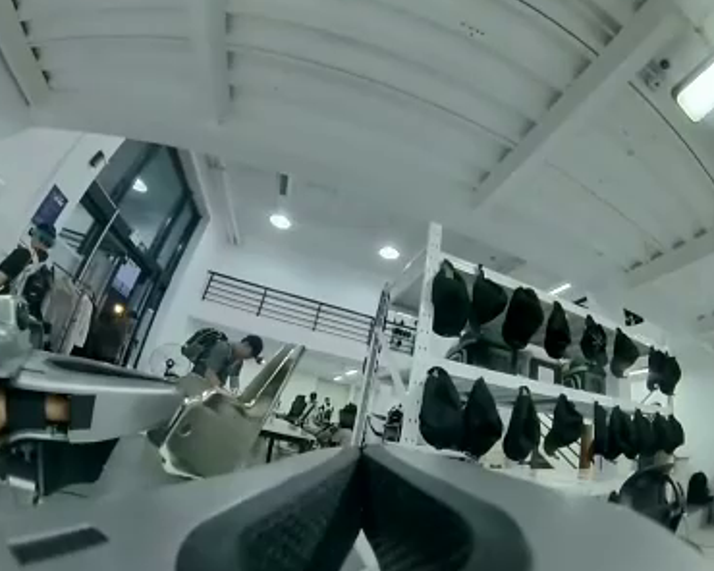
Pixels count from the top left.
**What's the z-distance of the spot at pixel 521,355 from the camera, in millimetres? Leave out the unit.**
1268

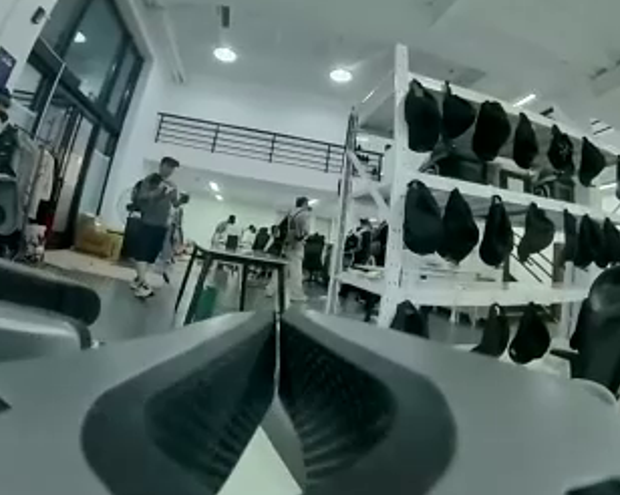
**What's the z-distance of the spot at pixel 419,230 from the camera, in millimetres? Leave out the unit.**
1022

